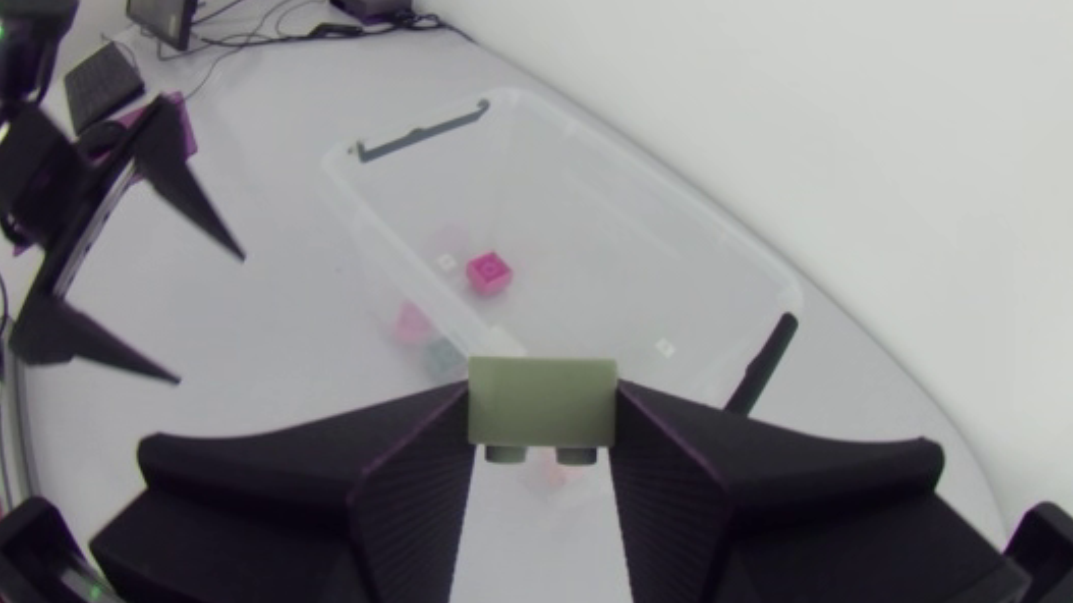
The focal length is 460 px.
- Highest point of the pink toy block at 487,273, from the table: 2.3 centimetres
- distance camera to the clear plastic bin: 44.1 centimetres
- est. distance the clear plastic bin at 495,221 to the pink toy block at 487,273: 5.3 centimetres
